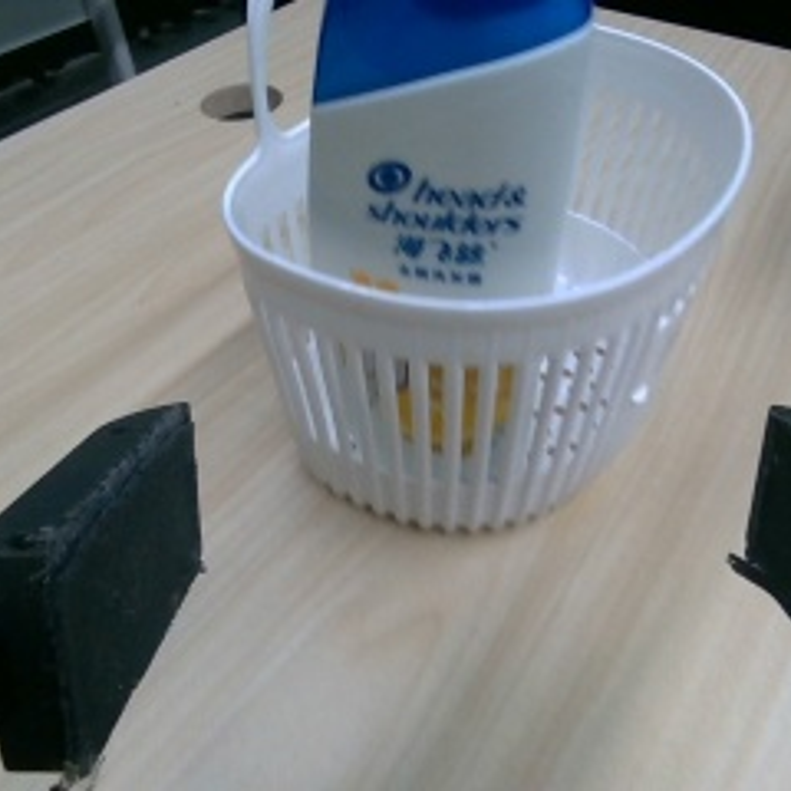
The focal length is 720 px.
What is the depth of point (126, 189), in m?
0.365
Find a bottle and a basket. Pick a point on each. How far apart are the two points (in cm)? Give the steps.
Bottle: at (456, 149), depth ≈ 13.8 cm
Basket: at (489, 397), depth ≈ 17.2 cm
Offset in the image plane ≈ 4.9 cm
Depth offset = 17.2 − 13.8 = 3.4 cm
Distance = √(offset in the image plane² + depth offset²) = √(4.9² + 3.4²) = 6.0 cm
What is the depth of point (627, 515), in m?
0.232
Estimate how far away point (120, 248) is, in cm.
33.1
